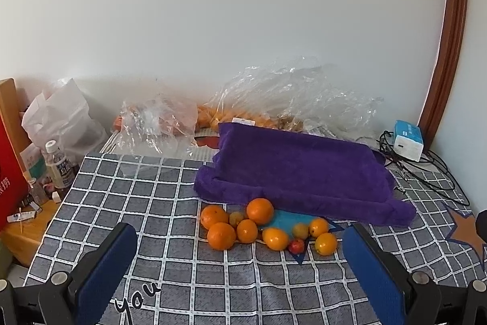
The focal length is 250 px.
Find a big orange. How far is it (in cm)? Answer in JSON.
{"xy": [212, 215], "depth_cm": 35.0}
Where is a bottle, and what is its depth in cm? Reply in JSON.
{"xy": [60, 168], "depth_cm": 46.1}
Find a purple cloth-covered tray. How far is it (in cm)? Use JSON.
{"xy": [305, 173], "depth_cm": 48.7}
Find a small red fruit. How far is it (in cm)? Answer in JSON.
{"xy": [296, 246], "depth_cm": 32.7}
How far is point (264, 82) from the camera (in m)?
0.60
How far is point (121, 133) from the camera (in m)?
0.47
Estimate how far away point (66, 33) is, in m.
0.53
